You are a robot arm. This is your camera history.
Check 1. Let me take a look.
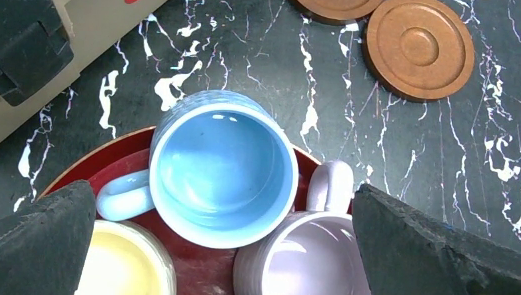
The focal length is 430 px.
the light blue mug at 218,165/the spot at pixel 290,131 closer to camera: the light blue mug at 218,165
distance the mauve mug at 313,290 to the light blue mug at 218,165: 11.9 cm
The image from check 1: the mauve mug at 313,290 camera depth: 33.4 cm
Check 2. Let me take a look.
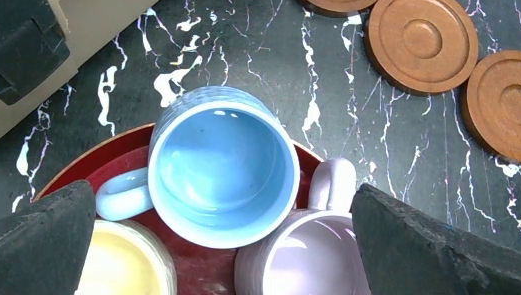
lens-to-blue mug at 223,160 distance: 32.3 cm
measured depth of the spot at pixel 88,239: 14.0 cm
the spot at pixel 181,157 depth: 32.1 cm
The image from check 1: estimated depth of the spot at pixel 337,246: 32.8 cm
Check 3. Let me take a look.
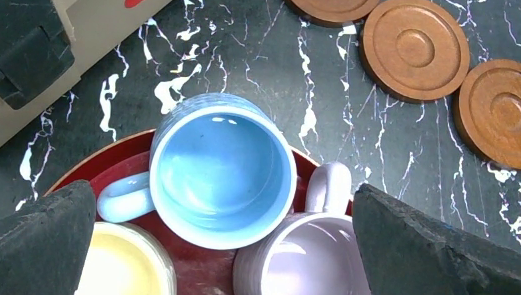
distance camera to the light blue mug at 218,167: 33.3 cm
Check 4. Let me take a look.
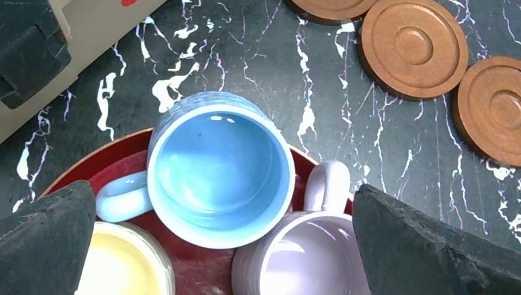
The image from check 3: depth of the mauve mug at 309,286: 34.1 cm
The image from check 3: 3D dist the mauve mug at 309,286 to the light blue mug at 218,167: 11.6 cm
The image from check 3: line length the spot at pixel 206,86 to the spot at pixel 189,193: 10.5 cm
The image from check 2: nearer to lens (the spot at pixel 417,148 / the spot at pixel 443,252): the spot at pixel 443,252
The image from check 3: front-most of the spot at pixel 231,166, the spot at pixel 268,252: the spot at pixel 268,252
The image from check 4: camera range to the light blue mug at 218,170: 33.0 cm
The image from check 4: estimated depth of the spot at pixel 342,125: 39.8 cm
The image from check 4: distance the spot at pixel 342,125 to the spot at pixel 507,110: 16.6 cm
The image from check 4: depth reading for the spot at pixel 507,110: 42.8 cm
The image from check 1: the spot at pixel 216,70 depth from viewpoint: 38.4 cm
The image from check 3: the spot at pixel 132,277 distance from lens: 25.7 cm
